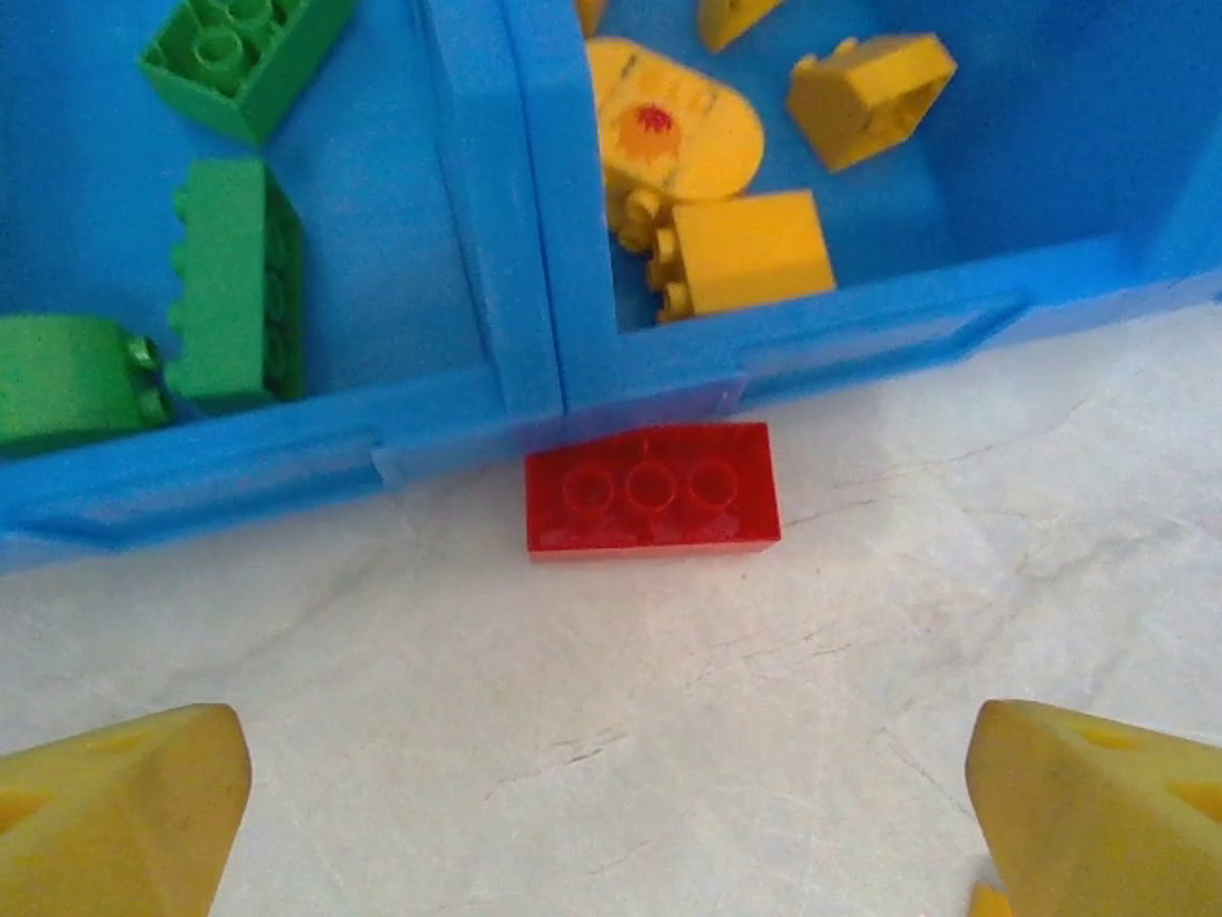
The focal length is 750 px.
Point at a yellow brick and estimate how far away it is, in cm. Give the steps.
Position in the image: (745, 253)
Edges: (649, 267), (821, 238)
Apparent size = √((821 − 649)² + (267 − 238)²) = 174 px
Real size ≈ 4.6 cm
Distance = focal length × real size ÷ apparent size = 750 × 4.6 ÷ 174 = 19.8 cm
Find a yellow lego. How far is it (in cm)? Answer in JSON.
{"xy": [860, 104], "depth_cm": 21.4}
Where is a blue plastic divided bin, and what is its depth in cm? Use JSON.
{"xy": [401, 157], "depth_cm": 22.8}
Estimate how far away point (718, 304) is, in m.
0.190
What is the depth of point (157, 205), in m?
0.220
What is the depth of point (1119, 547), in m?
0.220
